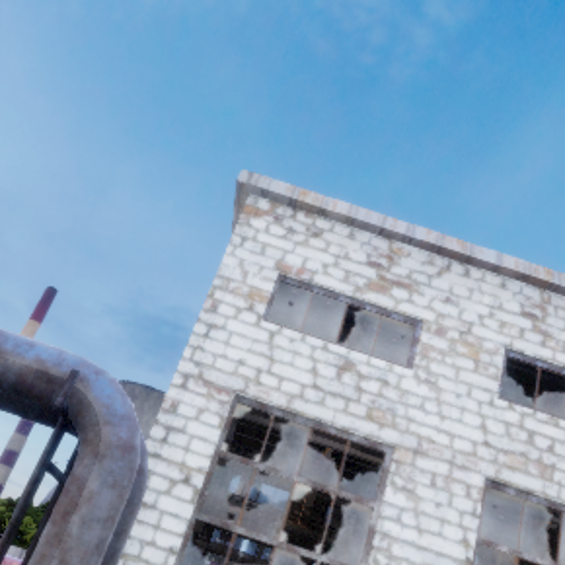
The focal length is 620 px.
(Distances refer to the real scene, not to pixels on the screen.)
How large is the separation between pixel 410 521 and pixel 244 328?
14.2 ft

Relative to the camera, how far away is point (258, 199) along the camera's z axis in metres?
12.7

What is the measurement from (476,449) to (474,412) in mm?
668

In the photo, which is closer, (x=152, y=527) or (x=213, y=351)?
(x=152, y=527)

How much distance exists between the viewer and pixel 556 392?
54.4ft

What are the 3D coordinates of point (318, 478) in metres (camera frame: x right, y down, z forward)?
(1.64, 8.91, 27.62)

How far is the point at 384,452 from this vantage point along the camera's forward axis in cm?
1071

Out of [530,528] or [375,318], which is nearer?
[375,318]

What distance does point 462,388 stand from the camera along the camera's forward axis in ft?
36.8

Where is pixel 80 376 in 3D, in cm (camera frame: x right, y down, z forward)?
(-194, 94, 596)

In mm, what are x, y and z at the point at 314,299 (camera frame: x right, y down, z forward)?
(795, 470, 15211)

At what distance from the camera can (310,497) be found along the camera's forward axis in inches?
1070

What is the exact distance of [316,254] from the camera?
12.2 meters

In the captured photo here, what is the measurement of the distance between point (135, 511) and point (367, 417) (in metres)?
5.19

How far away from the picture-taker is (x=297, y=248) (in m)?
12.2

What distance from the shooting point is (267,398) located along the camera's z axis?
10.7m

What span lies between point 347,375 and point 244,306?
2.26 m

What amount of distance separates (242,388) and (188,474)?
171 centimetres

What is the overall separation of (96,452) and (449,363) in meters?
7.51

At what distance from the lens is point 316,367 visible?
36.4 ft

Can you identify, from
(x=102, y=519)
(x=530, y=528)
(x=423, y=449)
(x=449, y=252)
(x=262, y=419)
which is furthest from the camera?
(x=530, y=528)

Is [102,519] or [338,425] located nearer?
[102,519]

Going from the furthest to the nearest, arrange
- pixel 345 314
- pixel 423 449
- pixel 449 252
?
pixel 345 314
pixel 449 252
pixel 423 449
